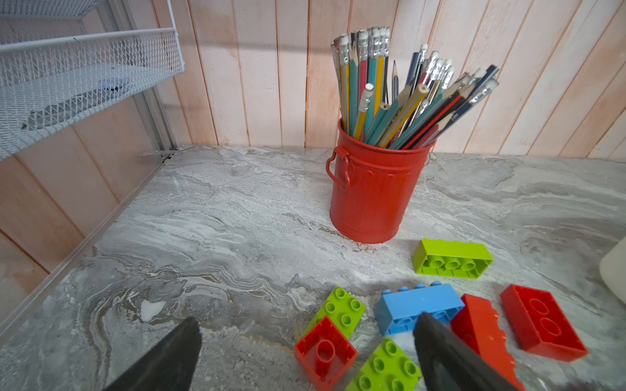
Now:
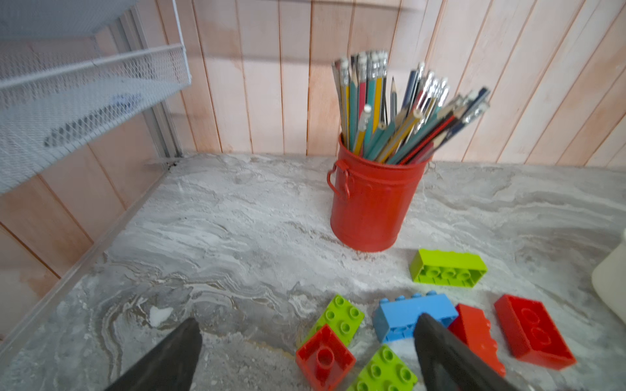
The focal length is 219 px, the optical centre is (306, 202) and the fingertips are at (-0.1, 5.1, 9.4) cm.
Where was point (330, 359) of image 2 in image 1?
[331, 353]
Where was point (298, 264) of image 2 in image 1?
[296, 256]
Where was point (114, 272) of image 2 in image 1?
[104, 265]
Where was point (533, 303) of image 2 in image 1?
[541, 293]
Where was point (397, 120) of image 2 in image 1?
[401, 98]
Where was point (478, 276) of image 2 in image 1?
[483, 266]
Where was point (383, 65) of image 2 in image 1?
[385, 43]
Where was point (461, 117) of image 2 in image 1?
[468, 97]
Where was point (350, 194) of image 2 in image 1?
[351, 181]
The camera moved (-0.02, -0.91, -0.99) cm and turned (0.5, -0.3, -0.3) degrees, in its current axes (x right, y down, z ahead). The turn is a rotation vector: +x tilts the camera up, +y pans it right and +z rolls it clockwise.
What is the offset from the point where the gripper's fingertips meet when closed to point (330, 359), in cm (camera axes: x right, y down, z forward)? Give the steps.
Match in image 1: (331, 353)
Lens distortion: small
Corrected for the turn = (331, 353) rotated by (-0.5, 0.3, 0.3) degrees = (332, 356)
Disparity in y = 356 − 359 = -3 px, too small to triangulate
Estimated depth ≈ 16.2 cm
Right of the camera ≈ 1.8 cm
Down from the camera ≈ 10.9 cm
Offset = (right, down, depth) − fingertips = (1.8, 10.9, 16.2) − (-0.1, 5.1, 9.4) = (1.9, 5.8, 6.8) cm
Between the fingers? no
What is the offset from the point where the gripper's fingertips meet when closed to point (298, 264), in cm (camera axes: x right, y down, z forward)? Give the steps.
Match in image 1: (296, 256)
Lens distortion: small
Corrected for the turn = (296, 256) rotated by (-0.5, 0.3, 0.3) degrees = (297, 258)
Disparity in y = 258 − 264 = -6 px, too small to triangulate
Estimated depth ≈ 25.4 cm
Right of the camera ≈ -0.9 cm
Down from the camera ≈ 6.7 cm
Offset = (right, down, depth) − fingertips = (-0.9, 6.7, 25.4) − (-0.1, 5.1, 9.4) = (-0.8, 1.6, 16.0) cm
Between the fingers? no
